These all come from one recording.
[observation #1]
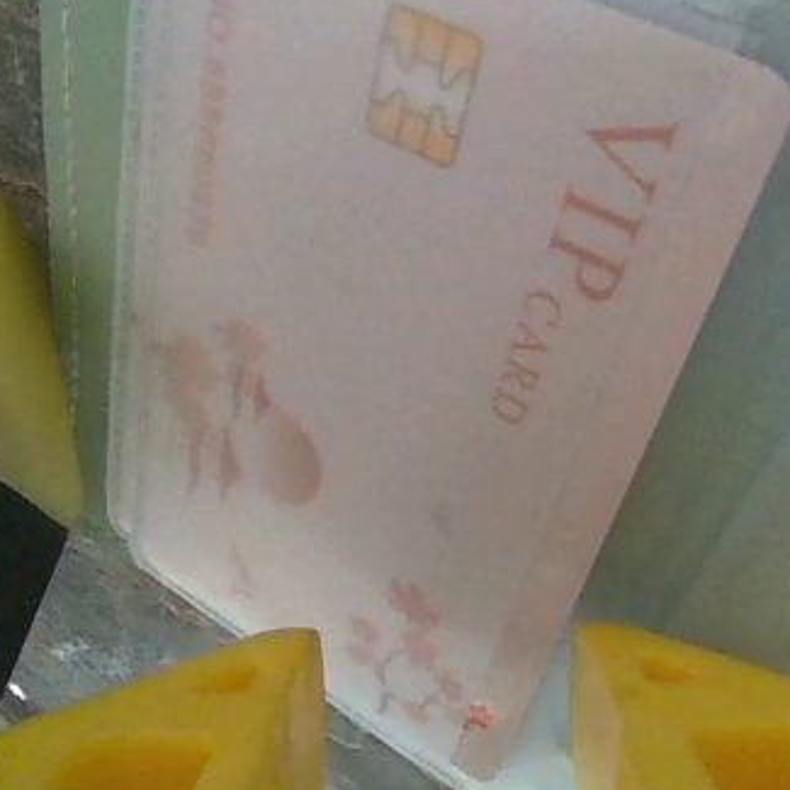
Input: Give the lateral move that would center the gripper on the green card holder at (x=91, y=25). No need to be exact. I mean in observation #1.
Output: left: 38 millimeters
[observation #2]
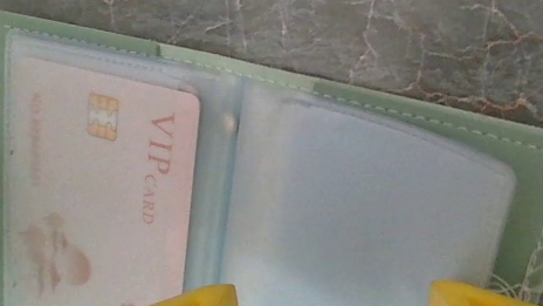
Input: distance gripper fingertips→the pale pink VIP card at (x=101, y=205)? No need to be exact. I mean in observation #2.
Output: 76 millimeters
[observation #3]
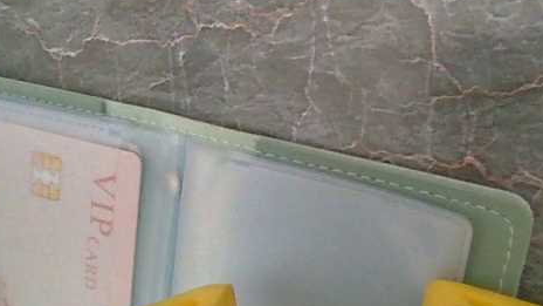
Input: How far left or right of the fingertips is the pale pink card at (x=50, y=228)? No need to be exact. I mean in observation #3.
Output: left: 76 millimeters
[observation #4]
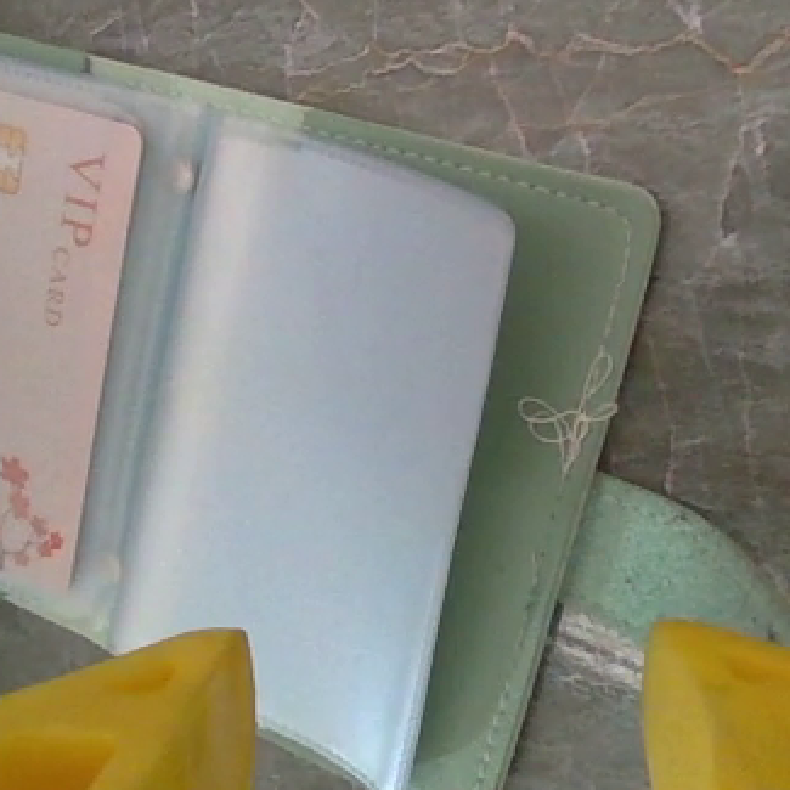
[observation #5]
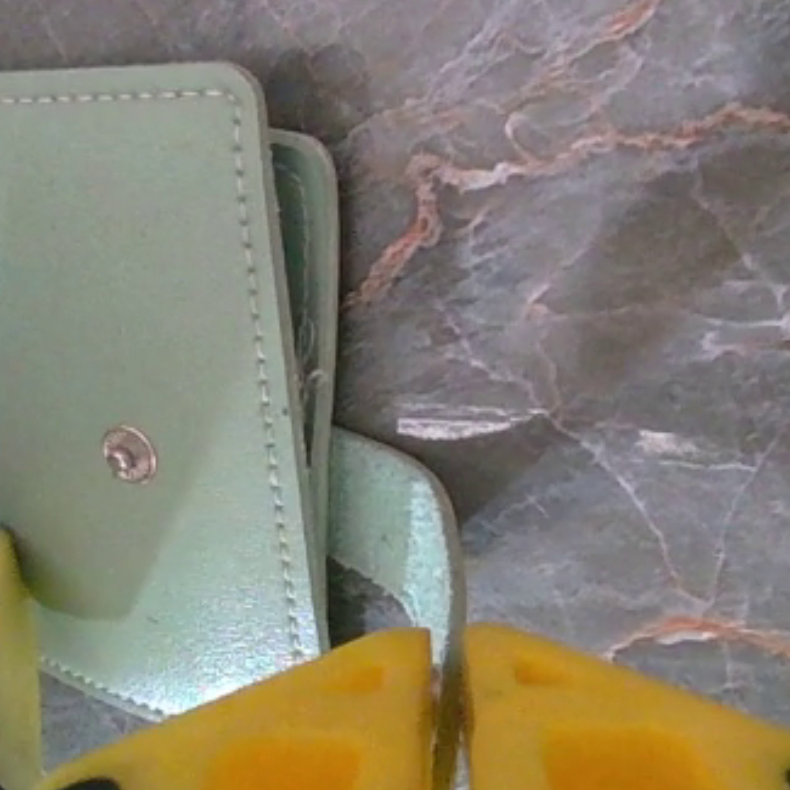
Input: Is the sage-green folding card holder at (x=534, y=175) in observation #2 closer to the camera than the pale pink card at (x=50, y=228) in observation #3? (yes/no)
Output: yes
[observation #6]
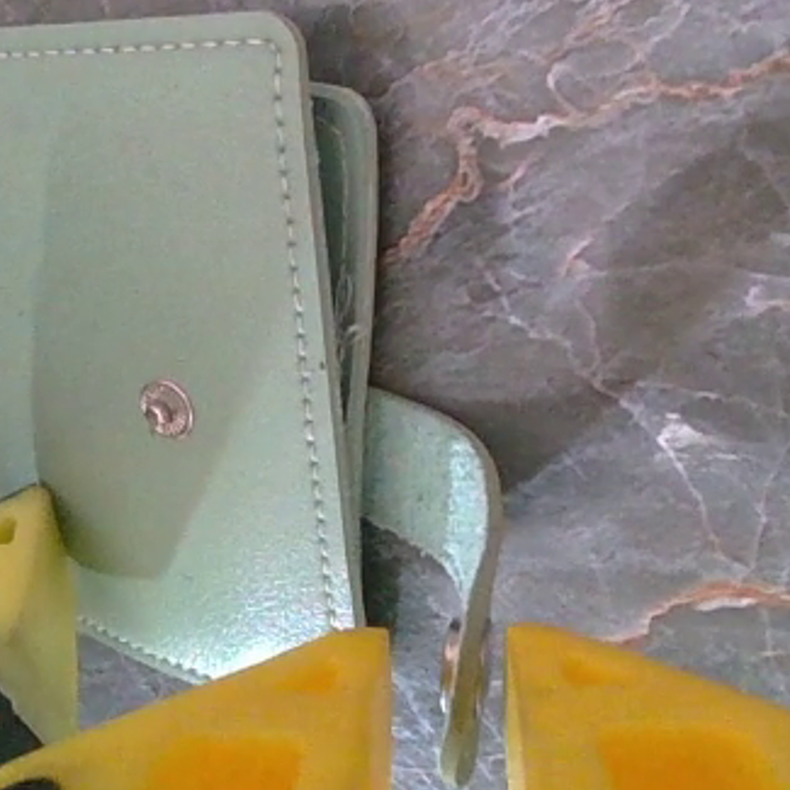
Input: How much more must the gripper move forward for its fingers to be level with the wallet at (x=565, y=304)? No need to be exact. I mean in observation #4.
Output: 59 millimeters
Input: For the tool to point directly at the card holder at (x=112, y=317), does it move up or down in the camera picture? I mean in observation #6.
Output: up
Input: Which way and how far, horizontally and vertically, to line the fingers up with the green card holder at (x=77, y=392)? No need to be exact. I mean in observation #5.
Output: left: 52 millimeters and up: 3 millimeters
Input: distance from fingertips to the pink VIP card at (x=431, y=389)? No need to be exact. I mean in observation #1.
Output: 27 millimeters
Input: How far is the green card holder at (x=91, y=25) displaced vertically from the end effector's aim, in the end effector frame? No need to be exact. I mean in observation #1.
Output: up: 55 millimeters
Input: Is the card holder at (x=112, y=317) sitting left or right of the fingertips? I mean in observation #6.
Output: left
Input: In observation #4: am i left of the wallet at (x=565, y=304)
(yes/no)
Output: yes
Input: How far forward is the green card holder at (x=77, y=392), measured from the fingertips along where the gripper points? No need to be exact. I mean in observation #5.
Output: 48 millimeters
